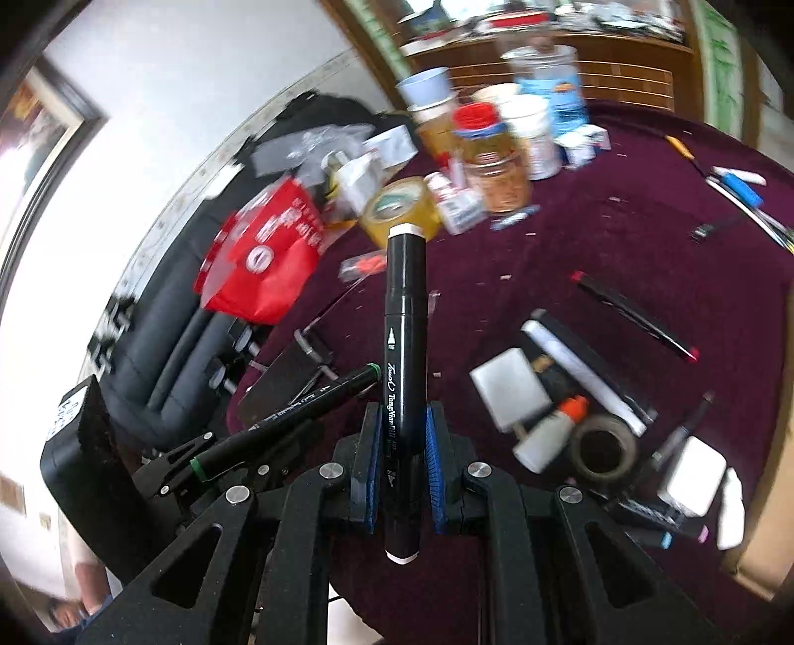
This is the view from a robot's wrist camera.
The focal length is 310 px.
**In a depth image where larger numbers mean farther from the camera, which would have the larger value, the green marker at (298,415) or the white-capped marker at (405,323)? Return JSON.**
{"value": "the green marker"}

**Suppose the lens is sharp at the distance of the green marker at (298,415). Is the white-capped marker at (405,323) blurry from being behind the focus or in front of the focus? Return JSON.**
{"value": "in front of the focus"}

